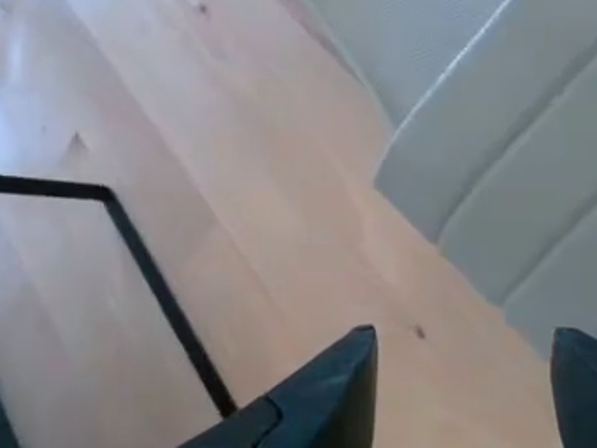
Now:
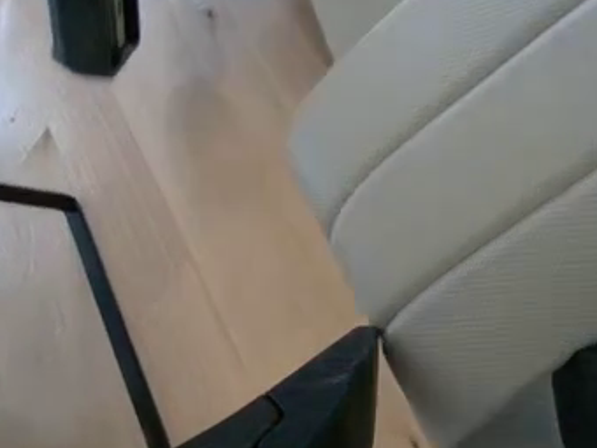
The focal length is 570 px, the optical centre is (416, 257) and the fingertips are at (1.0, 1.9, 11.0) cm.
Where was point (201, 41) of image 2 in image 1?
[200, 35]
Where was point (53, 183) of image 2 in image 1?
[88, 177]
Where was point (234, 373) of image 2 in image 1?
[277, 325]
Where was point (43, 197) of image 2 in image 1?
[78, 189]
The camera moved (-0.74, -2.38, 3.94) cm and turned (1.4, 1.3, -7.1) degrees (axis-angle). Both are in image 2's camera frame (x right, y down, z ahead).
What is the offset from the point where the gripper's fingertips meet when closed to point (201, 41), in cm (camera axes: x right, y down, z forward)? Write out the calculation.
Same point in image 1: (200, 35)
Lens distortion: small
With the camera's turn undone = (200, 35) rotated by (-1.4, -1.3, 7.1) degrees = (216, 23)
Shift in y = 23 − 41 = -18 px
Pixels from centre = 23 − 257 = -234 px
Depth = (focal length × move down − pixels from centre × move ahead) ÷ shift = (570 × (-2.38) − (-234) × 3.94) ÷ (-18) = (-1356.6 − (-921.96)) ÷ (-18) = -434.64 ÷ (-18) = 24.1 cm
Right of the camera ≈ -9.2 cm
Down from the camera ≈ -9.2 cm
From the fingertips = (right, down, depth) − fingertips = (-9.2, -9.2, 24.1) − (1.0, 1.9, 11.0) = (-10.2, -11.1, 13.1) cm
Between the fingers? no
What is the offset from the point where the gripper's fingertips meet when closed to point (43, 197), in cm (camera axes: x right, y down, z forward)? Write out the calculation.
Same point in image 1: (78, 189)
Lens distortion: small
With the camera's turn undone = (78, 189) rotated by (-1.4, -1.3, 7.1) degrees = (72, 160)
Shift in y = 160 − 197 = -37 px
Pixels from centre = 160 − 257 = -97 px
Depth = (focal length × move down − pixels from centre × move ahead) ÷ shift = (570 × (-2.38) − (-97) × 3.94) ÷ (-37) = (-1356.6 − (-382.18)) ÷ (-37) = -974.42 ÷ (-37) = 26.3 cm
Right of the camera ≈ -17.4 cm
Down from the camera ≈ -2.8 cm
From the fingertips = (right, down, depth) − fingertips = (-17.4, -2.8, 26.3) − (1.0, 1.9, 11.0) = (-18.4, -4.7, 15.3) cm
Between the fingers? no
